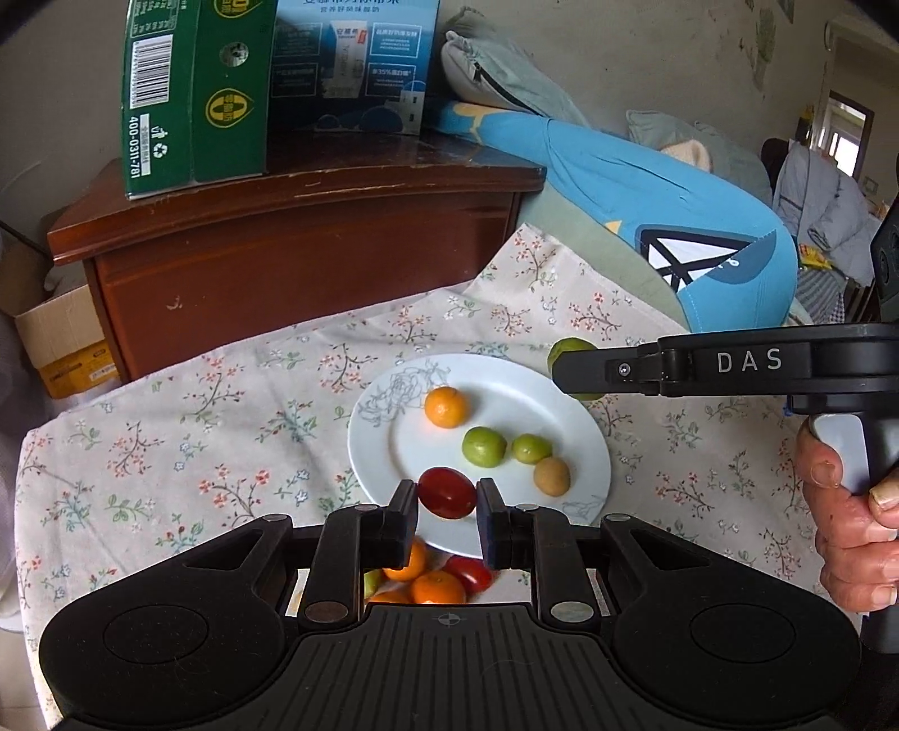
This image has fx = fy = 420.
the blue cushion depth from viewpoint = 32.4 cm.
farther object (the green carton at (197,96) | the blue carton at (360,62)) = The blue carton.
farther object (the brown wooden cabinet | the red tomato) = The brown wooden cabinet.
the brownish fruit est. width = 2.7 cm.
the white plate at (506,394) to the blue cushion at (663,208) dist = 22.8 cm.
